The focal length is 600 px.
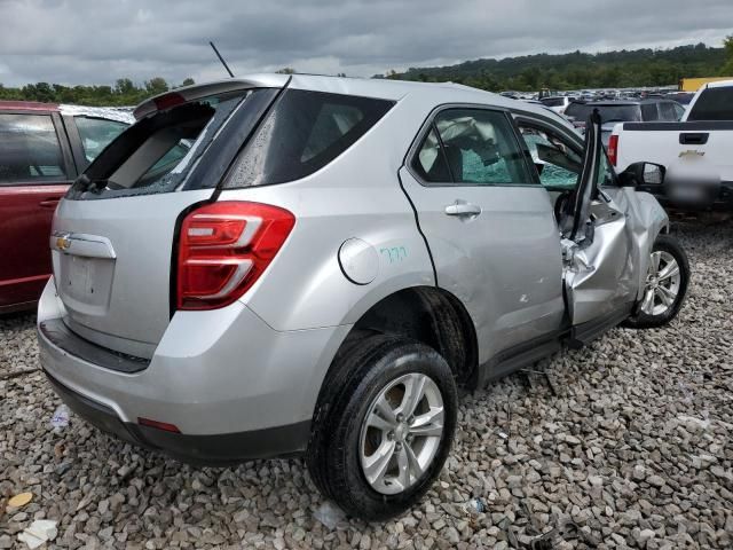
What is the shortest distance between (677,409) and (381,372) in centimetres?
199

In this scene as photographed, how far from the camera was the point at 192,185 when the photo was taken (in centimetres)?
198

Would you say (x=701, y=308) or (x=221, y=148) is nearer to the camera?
(x=221, y=148)

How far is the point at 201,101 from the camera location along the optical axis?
234cm

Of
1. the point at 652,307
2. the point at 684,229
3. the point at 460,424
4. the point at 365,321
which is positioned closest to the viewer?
the point at 365,321

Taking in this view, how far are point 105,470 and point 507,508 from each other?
180cm

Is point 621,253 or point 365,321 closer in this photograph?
point 365,321

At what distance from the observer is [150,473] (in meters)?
2.72

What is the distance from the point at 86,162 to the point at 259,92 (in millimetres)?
3035

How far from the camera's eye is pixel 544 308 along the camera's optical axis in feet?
9.73

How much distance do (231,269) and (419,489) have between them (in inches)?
47.5

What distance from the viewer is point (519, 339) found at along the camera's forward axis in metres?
2.86

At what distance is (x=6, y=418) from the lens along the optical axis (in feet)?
10.7

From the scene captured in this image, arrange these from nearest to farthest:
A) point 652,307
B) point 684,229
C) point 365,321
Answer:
1. point 365,321
2. point 652,307
3. point 684,229

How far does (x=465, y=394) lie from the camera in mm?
3289

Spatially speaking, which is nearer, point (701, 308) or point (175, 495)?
point (175, 495)

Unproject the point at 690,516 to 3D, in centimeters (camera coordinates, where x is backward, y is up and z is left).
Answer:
(-240, -96, -129)

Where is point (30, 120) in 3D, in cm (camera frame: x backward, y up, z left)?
(-444, 114, 248)

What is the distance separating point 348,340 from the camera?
2279 millimetres

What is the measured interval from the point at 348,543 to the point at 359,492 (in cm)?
30

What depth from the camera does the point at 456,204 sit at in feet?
8.07

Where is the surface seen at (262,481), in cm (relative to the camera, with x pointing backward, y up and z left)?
(-266, -91, 46)

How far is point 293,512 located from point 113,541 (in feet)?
2.29
